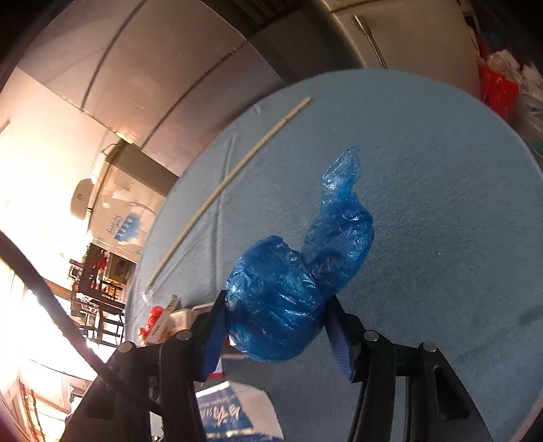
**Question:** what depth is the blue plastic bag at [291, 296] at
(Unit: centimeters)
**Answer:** 9.7 cm

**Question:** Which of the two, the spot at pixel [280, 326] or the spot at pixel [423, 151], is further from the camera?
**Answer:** the spot at pixel [423, 151]

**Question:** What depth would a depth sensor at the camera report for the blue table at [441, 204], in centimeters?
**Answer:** 13.9 cm

